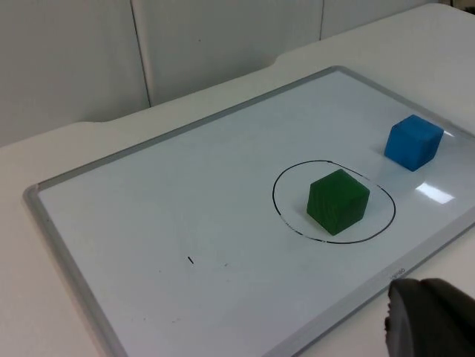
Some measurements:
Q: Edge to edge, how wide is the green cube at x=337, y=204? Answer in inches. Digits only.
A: 3
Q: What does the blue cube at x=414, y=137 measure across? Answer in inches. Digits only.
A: 3
